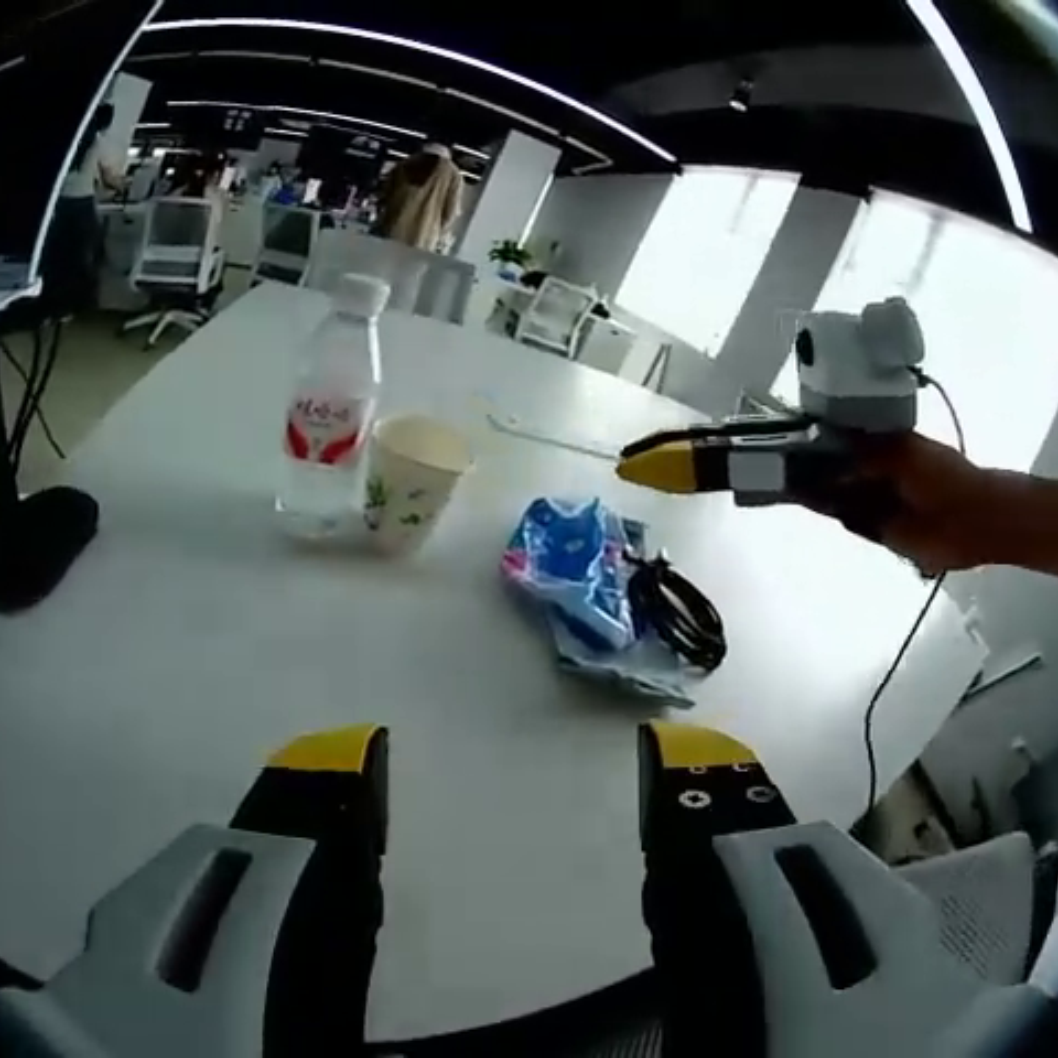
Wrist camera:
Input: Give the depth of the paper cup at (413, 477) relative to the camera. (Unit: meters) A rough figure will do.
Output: Roughly 0.28m.
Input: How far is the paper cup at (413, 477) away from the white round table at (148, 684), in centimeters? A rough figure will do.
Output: Roughly 20cm.
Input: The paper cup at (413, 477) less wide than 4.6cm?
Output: No.
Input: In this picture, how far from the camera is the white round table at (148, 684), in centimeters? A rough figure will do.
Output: Roughly 17cm.
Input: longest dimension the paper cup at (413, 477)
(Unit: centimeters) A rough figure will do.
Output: Roughly 9cm.
